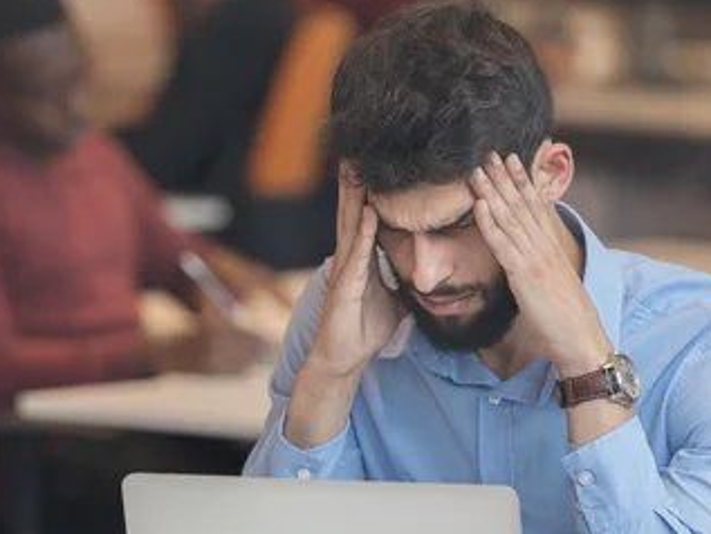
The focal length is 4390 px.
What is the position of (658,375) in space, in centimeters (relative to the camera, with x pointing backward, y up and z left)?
(-356, -9, -25)

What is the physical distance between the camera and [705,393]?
3.51 metres

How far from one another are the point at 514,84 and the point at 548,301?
179mm

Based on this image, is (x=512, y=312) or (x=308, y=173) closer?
(x=512, y=312)

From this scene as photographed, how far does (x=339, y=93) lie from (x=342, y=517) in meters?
0.59

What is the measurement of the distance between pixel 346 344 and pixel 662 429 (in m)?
0.27

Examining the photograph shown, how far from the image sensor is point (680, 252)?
6813mm

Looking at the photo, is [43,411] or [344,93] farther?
[43,411]

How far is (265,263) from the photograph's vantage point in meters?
9.15

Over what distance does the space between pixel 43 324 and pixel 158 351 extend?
1.20ft

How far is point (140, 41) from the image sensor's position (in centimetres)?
1325

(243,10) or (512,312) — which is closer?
(512,312)

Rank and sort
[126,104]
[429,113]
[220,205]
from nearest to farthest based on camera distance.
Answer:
[429,113]
[220,205]
[126,104]

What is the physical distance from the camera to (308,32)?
31.8 feet

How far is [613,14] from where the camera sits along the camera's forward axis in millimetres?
12515

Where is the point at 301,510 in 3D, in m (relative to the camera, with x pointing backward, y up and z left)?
(-3.00, -0.17, 0.04)

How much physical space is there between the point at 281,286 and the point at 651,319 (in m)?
3.31

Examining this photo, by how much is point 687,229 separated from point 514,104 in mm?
8121

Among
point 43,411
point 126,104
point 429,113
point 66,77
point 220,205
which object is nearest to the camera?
point 429,113

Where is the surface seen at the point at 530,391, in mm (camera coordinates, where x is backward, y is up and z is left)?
(-3623, -103, -144)

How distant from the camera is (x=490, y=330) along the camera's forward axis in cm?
353

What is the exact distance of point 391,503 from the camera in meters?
2.97

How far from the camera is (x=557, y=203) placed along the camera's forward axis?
3615 mm
